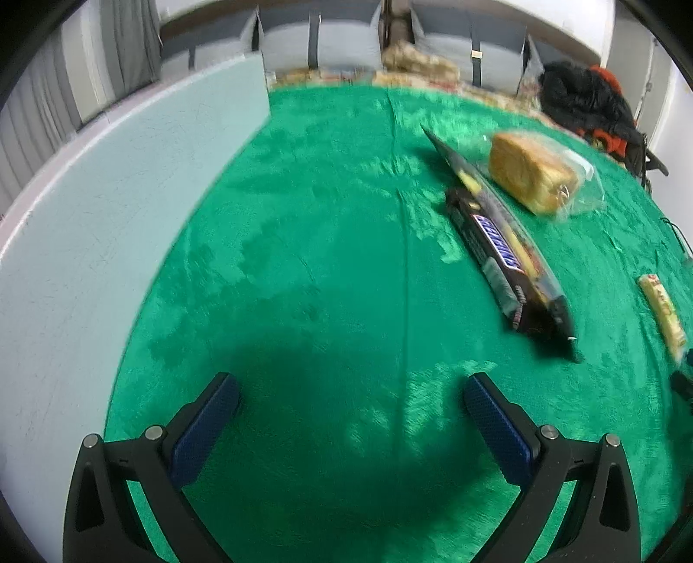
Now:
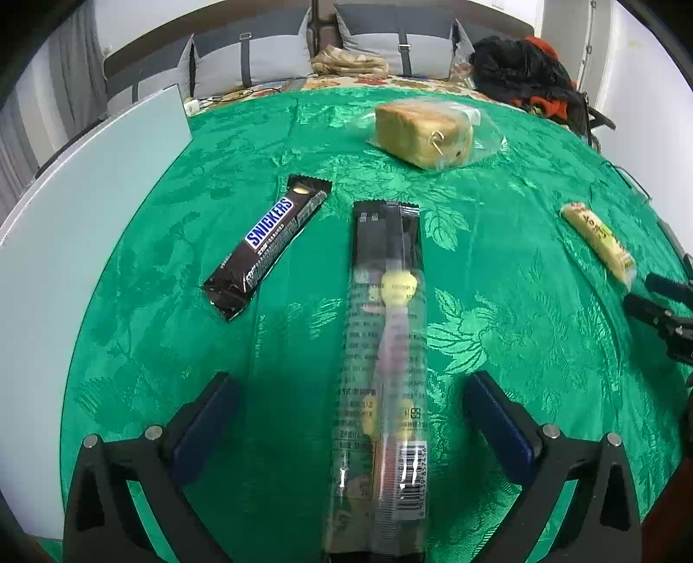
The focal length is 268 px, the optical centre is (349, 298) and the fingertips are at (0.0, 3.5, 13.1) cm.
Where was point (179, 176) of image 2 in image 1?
[263, 159]
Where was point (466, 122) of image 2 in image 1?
[582, 176]
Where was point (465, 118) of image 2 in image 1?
[582, 172]
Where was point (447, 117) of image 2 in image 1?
[565, 167]
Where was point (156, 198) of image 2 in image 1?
[233, 180]
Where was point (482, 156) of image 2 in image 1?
[582, 209]
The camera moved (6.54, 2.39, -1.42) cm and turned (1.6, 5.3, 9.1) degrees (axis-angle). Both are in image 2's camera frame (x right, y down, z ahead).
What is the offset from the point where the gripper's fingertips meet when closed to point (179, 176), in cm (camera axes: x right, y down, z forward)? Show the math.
Match in image 1: (263, 159)
Lens distortion: too large to triangulate
Estimated depth ≈ 22.8 cm
Right of the camera ≈ -18.7 cm
Down from the camera ≈ -13.4 cm
From the fingertips = (right, down, depth) − fingertips = (-18.7, -13.4, 22.8) − (0.0, 3.5, 13.1) = (-18.7, -16.9, 9.7) cm
Between the fingers? no
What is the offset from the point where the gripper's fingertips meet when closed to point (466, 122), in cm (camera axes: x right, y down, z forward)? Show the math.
Match in image 1: (582, 176)
Lens distortion: too large to triangulate
Estimated depth ≈ 17.7 cm
Right of the camera ≈ 10.0 cm
Down from the camera ≈ -15.1 cm
From the fingertips = (right, down, depth) − fingertips = (10.0, -15.1, 17.7) − (0.0, 3.5, 13.1) = (10.0, -18.6, 4.6) cm
Between the fingers? no
